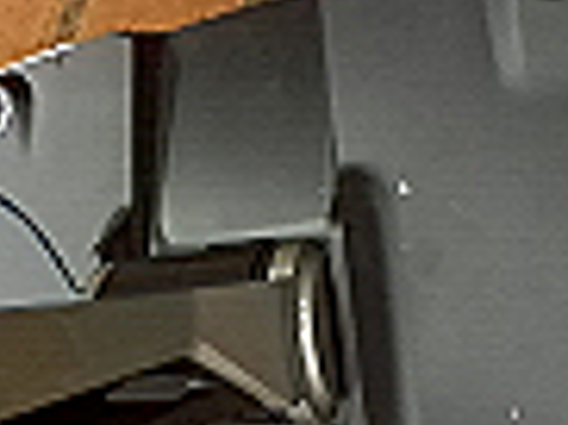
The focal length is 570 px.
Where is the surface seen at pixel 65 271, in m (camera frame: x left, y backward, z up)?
(0.184, -0.473, -0.050)

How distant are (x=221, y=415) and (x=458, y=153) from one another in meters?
0.25

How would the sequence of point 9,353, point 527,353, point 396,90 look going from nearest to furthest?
point 9,353 → point 527,353 → point 396,90

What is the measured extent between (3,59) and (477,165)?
0.85 metres

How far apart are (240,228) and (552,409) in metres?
0.27

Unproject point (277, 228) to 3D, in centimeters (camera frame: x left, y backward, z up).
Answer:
(0.5, -46.8, -1.3)

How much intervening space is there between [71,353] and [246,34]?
1.363 feet

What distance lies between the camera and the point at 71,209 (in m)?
0.54

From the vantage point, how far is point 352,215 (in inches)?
16.63

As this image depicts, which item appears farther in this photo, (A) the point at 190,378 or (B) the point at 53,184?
(B) the point at 53,184

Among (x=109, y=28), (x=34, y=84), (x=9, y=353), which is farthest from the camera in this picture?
(x=109, y=28)

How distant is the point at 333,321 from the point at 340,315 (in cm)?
1.6

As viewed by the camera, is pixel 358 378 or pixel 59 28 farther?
pixel 59 28

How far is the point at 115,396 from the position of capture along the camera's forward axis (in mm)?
242

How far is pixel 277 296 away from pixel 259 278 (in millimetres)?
19

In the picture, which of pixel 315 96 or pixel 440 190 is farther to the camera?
pixel 315 96

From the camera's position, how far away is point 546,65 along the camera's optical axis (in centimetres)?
40.2

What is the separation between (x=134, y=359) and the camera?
0.746ft

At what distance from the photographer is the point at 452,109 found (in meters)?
0.42

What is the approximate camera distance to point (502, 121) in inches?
15.95

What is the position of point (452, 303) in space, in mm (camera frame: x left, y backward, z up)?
(-116, -389, -63)

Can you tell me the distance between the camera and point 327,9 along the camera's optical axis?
46.7 cm

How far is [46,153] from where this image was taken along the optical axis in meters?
0.56
